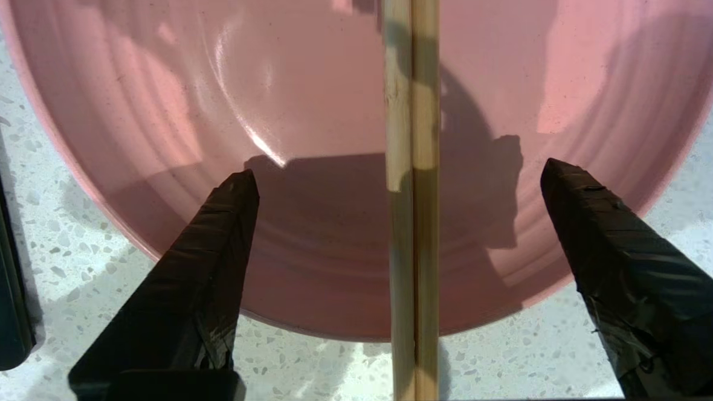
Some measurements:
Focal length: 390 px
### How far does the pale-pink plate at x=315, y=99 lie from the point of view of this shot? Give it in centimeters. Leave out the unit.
13

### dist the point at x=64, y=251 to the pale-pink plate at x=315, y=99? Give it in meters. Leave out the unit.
0.10

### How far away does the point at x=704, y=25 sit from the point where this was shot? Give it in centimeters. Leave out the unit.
12

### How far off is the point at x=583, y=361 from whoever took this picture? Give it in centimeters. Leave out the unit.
18

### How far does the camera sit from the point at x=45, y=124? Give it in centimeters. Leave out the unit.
10

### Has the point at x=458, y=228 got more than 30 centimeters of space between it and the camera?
no

